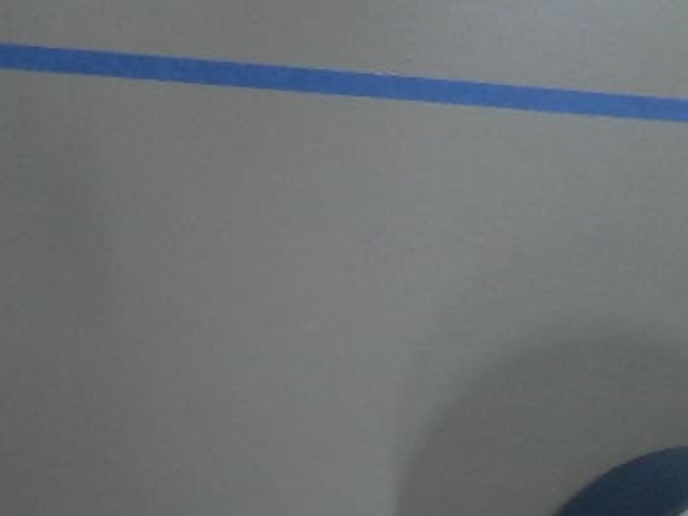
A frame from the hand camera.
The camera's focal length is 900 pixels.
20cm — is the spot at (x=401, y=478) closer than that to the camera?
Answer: No.
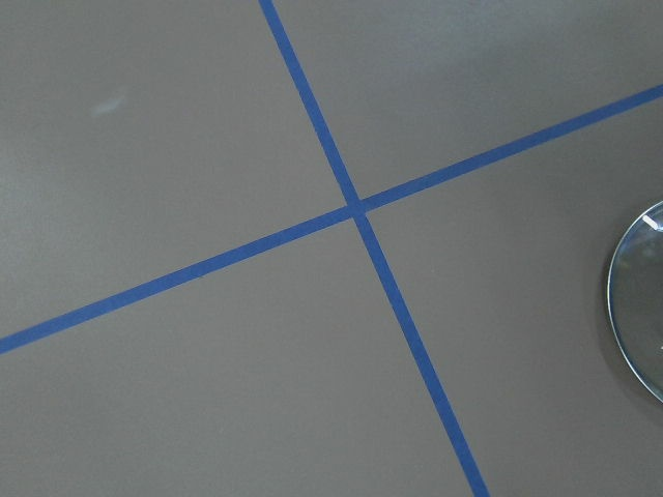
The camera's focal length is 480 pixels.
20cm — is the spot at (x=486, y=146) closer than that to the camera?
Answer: No.
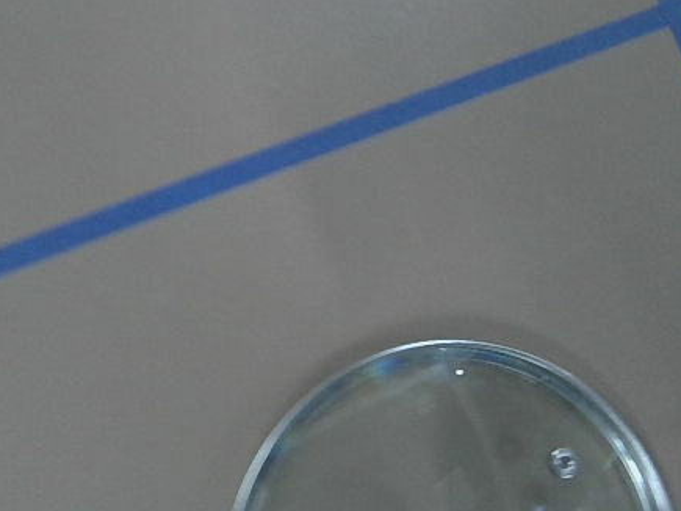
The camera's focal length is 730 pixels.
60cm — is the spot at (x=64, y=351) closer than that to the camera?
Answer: Yes.
